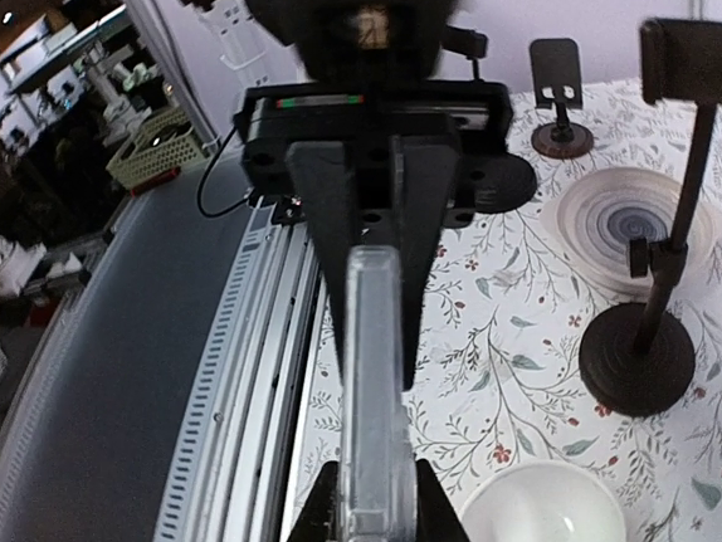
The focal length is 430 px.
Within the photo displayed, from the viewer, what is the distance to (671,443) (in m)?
0.268

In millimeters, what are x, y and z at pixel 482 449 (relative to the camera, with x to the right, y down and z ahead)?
(101, 151, 330)

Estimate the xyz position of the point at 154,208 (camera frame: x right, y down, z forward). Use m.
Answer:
(-0.436, -0.130, 0.826)

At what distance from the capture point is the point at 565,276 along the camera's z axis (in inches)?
16.23

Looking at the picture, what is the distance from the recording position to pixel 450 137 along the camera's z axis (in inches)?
5.10

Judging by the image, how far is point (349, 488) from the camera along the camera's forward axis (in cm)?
6.4

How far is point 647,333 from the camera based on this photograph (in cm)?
28.8

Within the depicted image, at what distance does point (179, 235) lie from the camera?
0.710 m

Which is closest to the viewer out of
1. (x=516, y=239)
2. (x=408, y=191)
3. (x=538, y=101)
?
(x=408, y=191)

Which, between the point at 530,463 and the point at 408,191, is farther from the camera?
the point at 530,463

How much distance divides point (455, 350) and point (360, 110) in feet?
1.021

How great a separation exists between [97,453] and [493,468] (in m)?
0.473

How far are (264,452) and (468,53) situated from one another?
0.449 m

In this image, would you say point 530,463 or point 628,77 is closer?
point 530,463

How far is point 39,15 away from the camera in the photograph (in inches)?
110.56

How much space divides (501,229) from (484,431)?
24.3 cm

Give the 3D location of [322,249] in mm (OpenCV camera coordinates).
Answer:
(-12, -6, 130)

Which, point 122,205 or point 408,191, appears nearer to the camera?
point 408,191

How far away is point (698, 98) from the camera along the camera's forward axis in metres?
0.127

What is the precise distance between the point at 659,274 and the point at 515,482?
0.173 m

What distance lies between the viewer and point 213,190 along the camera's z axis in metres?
0.775

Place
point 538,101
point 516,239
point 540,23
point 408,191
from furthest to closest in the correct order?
point 540,23 → point 538,101 → point 516,239 → point 408,191

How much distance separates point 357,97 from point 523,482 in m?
0.270
